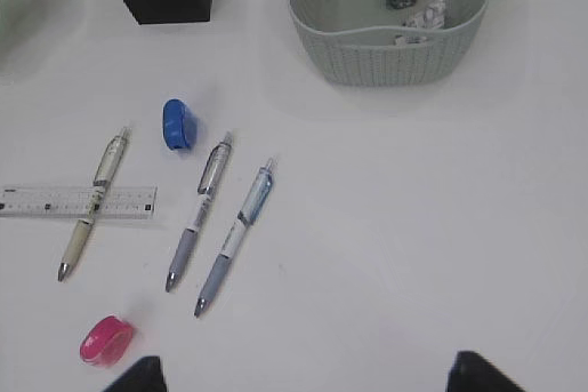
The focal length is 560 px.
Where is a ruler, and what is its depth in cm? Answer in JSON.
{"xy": [75, 202], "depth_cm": 50.2}
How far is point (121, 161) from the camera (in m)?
0.515
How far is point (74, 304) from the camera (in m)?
0.486
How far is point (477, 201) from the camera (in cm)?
46.0
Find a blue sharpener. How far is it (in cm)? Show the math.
Location: (178, 125)
Edge pixels: (179, 100), (179, 151)
Apparent size = 151 - 100 = 51 px
Actual size: about 4.4 cm
Distance from the camera = focal length * actual size / apparent size = 560 * 4.4 / 51 = 48.3 cm
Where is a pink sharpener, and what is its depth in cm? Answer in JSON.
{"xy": [107, 341], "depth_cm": 44.2}
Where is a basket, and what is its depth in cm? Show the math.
Location: (386, 47)
Edge pixels: (301, 43), (470, 43)
Apparent size = 470 - 301 = 169 px
Actual size: about 13.1 cm
Distance from the camera = focal length * actual size / apparent size = 560 * 13.1 / 169 = 43.4 cm
